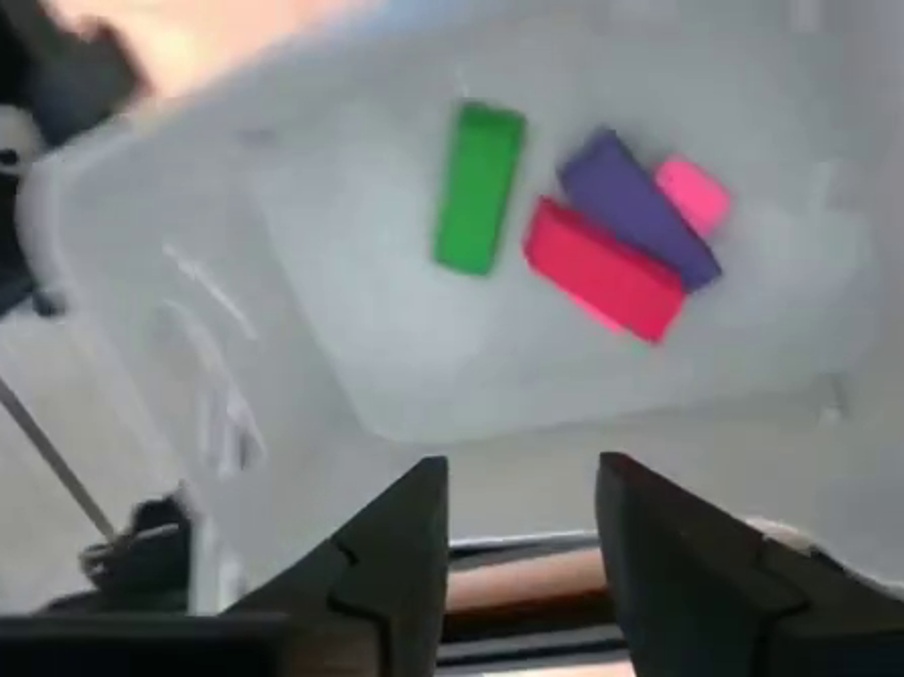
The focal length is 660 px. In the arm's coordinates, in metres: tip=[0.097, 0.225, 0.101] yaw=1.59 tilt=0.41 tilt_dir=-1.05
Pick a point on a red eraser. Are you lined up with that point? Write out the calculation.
Red eraser: at (619, 282)
Going straight down, the gripper lands at: (613, 274)
Error right in the picture ~ 0.002 m
Error up in the picture ~ -0.002 m
Picture right, in the arm's axes = (cos(yaw), sin(yaw)) = (cos(1.59), sin(1.59)) = (-0.019, 1.000)
Picture up, in the arm's axes = (-sin(yaw), cos(yaw)) = (-1.000, -0.019)
Move = error right * picture right + error up * picture up = 0.002 * (-0.019, 1.000) + (-0.002) * (-1.000, -0.019) = (0.002, 0.002) m
New position = tip + move = (0.097, 0.225) + (0.002, 0.002) = (0.099, 0.227) m
Distance to move = sqrt(0.002**2 + 0.002**2) = 0.003 m
Lined up (within 0.02 m)? 0.003 < 0.02, so yes
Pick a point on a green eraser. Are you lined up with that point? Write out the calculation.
Green eraser: at (487, 128)
Going straight down, the gripper lands at: (613, 274)
Error right in the picture ~ -0.041 m
Error up in the picture ~ 0.034 m
Picture right, in the arm's axes = (cos(yaw), sin(yaw)) = (cos(1.59), sin(1.59)) = (-0.019, 1.000)
Picture up, in the arm's axes = (-sin(yaw), cos(yaw)) = (-1.000, -0.019)
Move = error right * picture right + error up * picture up = -0.041 * (-0.019, 1.000) + 0.034 * (-1.000, -0.019) = (-0.033, -0.042) m
New position = tip + move = (0.097, 0.225) + (-0.033, -0.042) = (0.064, 0.183) m
Distance to move = sqrt((-0.033)**2 + (-0.042)**2) = 0.053 m
Lined up (within 0.02 m)? 0.053 >= 0.02, so no
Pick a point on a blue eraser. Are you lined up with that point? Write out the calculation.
Blue eraser: at (613, 193)
Going straight down, the gripper lands at: (613, 274)
Error right in the picture ~ -0.004 m
Error up in the picture ~ 0.020 m
Picture right, in the arm's axes = (cos(yaw), sin(yaw)) = (cos(1.59), sin(1.59)) = (-0.019, 1.000)
Picture up, in the arm's axes = (-sin(yaw), cos(yaw)) = (-1.000, -0.019)
Move = error right * picture right + error up * picture up = -0.004 * (-0.019, 1.000) + 0.020 * (-1.000, -0.019) = (-0.020, -0.004) m
New position = tip + move = (0.097, 0.225) + (-0.020, -0.004) = (0.077, 0.221) m
Distance to move = sqrt((-0.020)**2 + (-0.004)**2) = 0.02040 m
Lined up (within 0.02 m)? 0.02040 >= 0.02, so no
